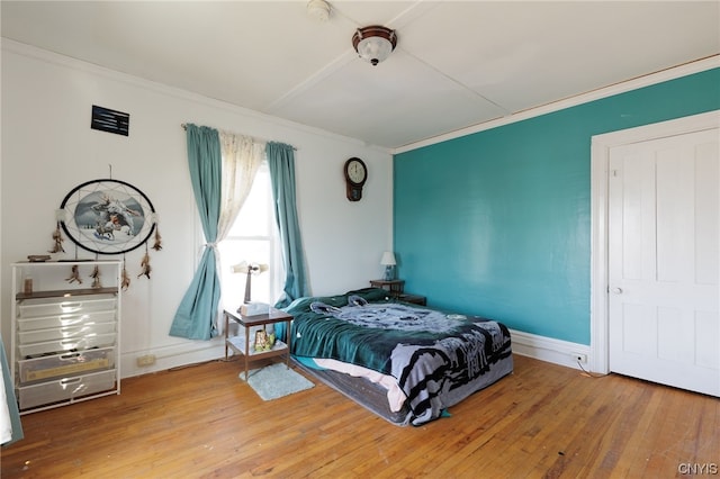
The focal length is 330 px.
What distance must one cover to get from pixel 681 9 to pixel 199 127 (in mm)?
3897

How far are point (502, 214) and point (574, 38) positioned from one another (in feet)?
6.17

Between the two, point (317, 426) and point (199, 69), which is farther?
point (199, 69)

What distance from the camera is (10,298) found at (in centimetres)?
250

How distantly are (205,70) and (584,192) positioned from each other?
3.72 m

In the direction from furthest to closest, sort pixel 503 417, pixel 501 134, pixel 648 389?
pixel 501 134
pixel 648 389
pixel 503 417

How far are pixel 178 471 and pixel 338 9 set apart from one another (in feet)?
9.44

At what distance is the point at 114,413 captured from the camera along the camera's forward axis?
236 cm

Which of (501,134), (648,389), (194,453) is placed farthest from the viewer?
(501,134)

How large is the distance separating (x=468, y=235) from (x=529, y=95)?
5.55 feet

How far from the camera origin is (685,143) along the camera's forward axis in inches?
108

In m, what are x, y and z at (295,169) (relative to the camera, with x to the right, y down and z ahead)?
(-0.81, -0.88, 4.12)

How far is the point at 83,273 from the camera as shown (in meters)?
2.77

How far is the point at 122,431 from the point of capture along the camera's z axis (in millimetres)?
2150

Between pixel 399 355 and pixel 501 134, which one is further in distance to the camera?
pixel 501 134

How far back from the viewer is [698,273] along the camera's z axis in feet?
8.77

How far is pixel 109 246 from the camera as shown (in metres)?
2.89

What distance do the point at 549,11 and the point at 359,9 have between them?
1224 millimetres

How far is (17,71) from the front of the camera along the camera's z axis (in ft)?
8.30

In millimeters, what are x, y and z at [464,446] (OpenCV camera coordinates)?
(641, 1279, 2021)

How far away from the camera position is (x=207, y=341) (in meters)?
3.40

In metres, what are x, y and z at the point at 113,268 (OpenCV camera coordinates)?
(-2.19, 0.25, 2.90)

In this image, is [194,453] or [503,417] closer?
[194,453]
